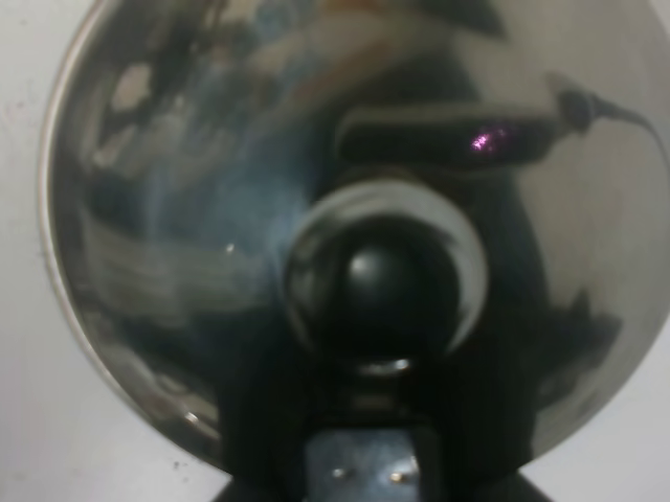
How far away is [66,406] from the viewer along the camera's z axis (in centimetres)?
23.5

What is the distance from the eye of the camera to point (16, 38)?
16.7 cm

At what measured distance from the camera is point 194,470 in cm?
28.6

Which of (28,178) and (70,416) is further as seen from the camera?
(70,416)

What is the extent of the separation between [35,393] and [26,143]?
0.094 metres

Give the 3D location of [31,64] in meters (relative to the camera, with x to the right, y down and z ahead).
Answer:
(-0.081, -0.050, 0.172)

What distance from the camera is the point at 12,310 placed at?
0.204m

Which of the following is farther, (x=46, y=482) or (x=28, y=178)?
(x=46, y=482)

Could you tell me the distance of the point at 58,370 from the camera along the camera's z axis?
0.737ft

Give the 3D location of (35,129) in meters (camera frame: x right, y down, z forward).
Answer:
(-0.084, -0.034, 0.179)

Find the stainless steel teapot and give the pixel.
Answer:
(158, 209)

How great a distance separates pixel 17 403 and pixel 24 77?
11.6cm

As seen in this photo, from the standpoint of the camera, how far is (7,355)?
0.696ft

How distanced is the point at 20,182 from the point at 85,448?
118 millimetres

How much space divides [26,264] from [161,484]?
131 mm

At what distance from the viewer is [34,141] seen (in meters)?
0.181

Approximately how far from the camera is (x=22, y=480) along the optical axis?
247 mm
